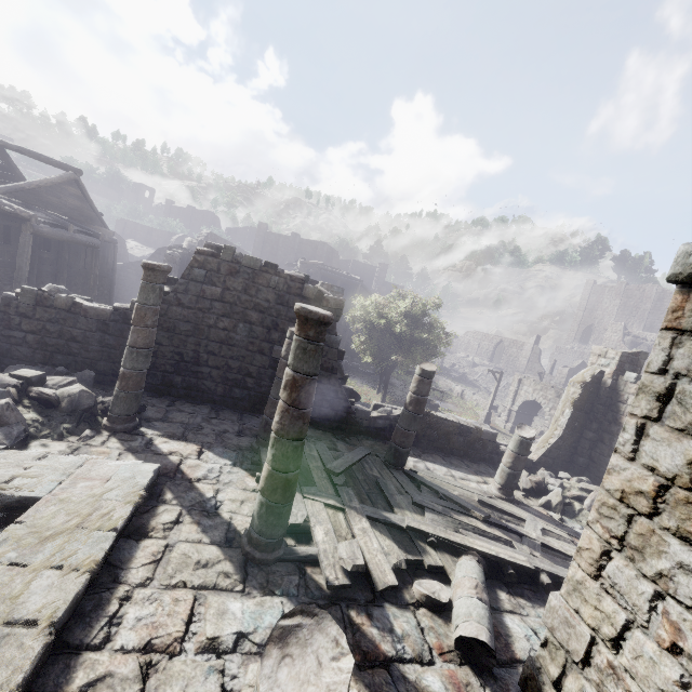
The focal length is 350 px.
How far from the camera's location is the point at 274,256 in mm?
51312

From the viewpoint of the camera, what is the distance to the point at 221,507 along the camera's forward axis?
6.34 m

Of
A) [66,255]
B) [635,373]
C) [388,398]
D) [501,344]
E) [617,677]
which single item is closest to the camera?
[617,677]

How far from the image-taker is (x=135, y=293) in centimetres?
3225

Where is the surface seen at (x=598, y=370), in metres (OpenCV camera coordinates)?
(9.86, 0.95, 13.51)

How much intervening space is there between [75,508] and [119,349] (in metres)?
6.44

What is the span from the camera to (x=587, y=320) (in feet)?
205

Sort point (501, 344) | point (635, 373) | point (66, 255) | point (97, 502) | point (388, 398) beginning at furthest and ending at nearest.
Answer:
1. point (501, 344)
2. point (388, 398)
3. point (66, 255)
4. point (635, 373)
5. point (97, 502)

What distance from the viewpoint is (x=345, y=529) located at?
6465mm

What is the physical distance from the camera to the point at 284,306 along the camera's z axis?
10945 mm

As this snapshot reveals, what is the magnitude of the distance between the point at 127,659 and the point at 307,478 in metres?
4.52

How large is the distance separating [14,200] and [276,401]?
1862 centimetres

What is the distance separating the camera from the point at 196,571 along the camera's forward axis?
191 inches

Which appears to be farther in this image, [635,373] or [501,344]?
[501,344]

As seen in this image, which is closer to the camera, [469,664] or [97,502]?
[469,664]

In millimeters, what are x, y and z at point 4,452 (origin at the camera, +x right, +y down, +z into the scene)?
(-5819, 1817, 5902)

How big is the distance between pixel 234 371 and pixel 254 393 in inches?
37.6

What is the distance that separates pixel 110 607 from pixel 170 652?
36.7 inches

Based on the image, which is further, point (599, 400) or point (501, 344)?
point (501, 344)

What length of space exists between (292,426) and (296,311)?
1.70 metres

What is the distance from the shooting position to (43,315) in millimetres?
9688

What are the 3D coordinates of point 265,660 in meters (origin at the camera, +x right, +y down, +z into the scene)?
(-0.47, 1.83, 2.02)

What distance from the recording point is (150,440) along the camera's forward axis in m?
7.94
